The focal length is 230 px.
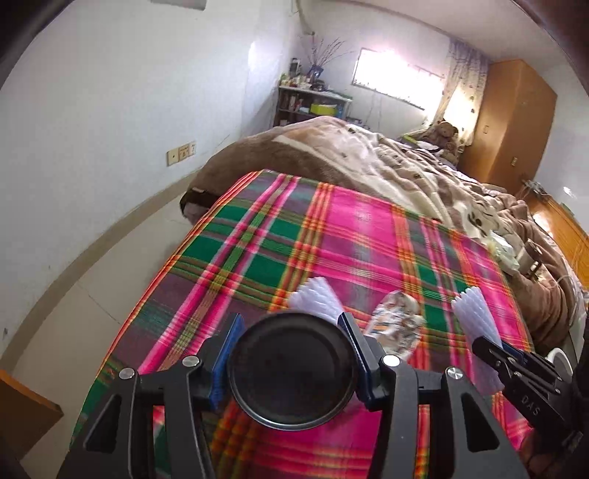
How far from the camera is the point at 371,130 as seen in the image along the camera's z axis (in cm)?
215.2

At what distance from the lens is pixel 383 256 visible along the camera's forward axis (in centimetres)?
28.5

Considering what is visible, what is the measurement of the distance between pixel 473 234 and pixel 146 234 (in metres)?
1.356

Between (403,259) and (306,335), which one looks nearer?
(306,335)

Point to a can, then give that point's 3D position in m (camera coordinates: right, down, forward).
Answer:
(292, 369), at (0.000, 0.047, 0.089)

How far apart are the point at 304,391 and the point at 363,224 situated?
11.33 inches

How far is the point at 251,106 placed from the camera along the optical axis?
1540mm

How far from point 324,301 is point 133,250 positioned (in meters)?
1.027

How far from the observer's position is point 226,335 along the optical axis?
9.5 cm

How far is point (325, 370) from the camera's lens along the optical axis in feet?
0.289

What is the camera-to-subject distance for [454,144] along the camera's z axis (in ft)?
5.785

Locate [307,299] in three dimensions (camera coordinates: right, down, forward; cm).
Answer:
(1.2, 3.1, 17.4)

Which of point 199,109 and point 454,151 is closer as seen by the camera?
point 199,109

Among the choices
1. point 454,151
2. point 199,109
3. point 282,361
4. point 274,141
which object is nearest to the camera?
point 282,361

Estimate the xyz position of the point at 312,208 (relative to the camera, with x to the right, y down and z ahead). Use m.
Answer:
(0.029, -0.076, 0.330)

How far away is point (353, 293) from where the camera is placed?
0.231 m

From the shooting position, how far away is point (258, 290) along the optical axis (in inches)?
8.47

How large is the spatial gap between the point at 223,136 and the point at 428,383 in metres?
1.718
